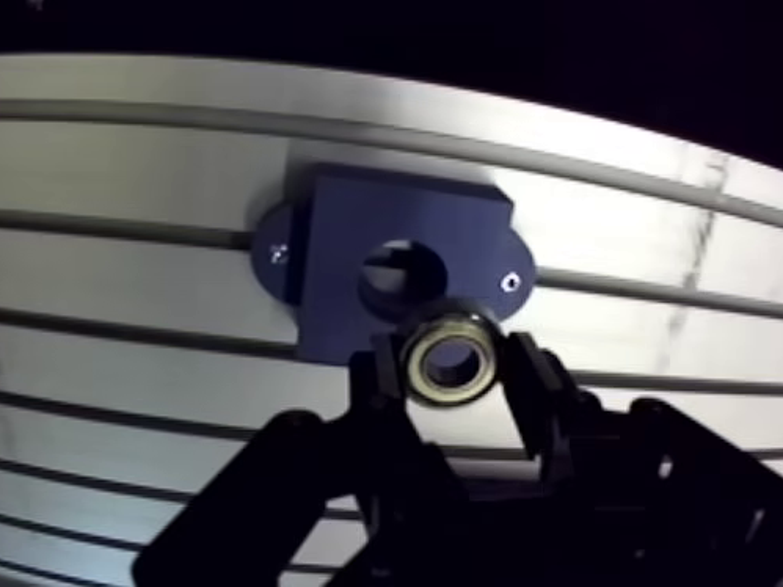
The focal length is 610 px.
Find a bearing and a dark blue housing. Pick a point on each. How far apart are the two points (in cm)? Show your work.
Bearing: at (451, 358), depth ≈ 18.2 cm
Dark blue housing: at (345, 233), depth ≈ 22.1 cm
Gap across the image ≈ 5.3 cm
Depth gap = 22.1 - 18.2 = 3.9 cm
Distance = √(gap across the image² + depth gap²) = √(5.3² + 3.9²) = 6.6 cm
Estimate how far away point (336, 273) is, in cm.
22.8
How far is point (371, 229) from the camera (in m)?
0.221
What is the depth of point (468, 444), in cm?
29.9
